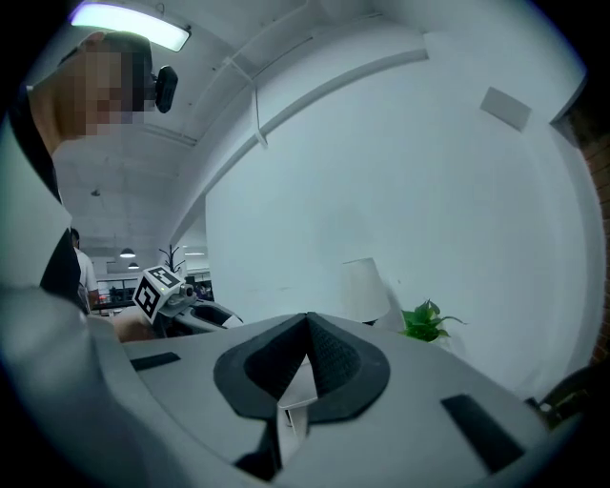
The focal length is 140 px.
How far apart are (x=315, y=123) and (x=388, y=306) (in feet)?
3.181

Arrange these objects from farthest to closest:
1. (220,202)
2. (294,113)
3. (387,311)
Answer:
(220,202)
(294,113)
(387,311)

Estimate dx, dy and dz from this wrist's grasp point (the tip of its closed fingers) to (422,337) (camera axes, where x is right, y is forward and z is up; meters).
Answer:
(0.359, 0.211, -0.234)

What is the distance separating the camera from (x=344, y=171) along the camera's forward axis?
2.033ft

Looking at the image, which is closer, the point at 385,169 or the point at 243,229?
the point at 385,169

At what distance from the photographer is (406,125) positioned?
459 millimetres

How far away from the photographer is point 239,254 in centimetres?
102.6

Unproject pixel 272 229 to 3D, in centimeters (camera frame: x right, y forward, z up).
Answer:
(-20.5, 84.7, 8.3)

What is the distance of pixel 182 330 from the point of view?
0.552 feet

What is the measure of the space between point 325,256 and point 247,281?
63.9 cm

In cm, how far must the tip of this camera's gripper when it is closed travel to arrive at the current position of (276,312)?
83.0

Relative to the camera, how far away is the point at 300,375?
1.133ft

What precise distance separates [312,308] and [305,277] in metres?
0.162

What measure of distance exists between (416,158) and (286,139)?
74.9 centimetres

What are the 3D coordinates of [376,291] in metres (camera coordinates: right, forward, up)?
(0.202, 0.384, -0.140)

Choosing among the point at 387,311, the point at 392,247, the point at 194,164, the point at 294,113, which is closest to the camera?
the point at 387,311

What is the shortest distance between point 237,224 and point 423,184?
115.6cm

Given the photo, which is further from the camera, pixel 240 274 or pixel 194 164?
pixel 194 164

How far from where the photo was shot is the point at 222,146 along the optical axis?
3.940 feet

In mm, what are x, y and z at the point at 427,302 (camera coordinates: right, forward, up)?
(398, 372, -196)

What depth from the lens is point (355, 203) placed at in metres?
0.597

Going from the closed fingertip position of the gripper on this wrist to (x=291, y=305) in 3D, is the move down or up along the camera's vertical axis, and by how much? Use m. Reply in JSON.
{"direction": "down", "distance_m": 0.299}

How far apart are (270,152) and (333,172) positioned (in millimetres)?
521

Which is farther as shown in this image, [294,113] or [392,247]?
[294,113]

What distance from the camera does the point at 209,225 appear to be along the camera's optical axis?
4.428 ft

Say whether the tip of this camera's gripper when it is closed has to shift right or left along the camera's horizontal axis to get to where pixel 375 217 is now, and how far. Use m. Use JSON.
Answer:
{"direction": "right", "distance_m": 0.289}

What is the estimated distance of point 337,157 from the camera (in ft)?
2.086
